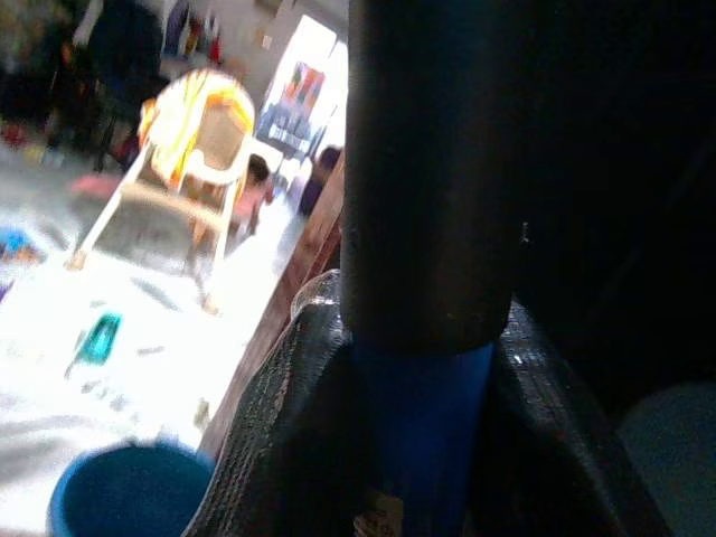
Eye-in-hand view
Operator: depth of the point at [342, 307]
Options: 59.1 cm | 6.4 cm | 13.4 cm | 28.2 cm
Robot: 6.4 cm
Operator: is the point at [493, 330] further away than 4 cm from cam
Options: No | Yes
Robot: Yes
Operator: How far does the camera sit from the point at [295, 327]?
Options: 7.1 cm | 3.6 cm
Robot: 7.1 cm
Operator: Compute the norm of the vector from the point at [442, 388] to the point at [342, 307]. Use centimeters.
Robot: 1.7 cm
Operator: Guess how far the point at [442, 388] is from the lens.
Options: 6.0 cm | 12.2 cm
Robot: 6.0 cm
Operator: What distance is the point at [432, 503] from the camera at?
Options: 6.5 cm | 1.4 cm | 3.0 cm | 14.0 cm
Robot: 6.5 cm
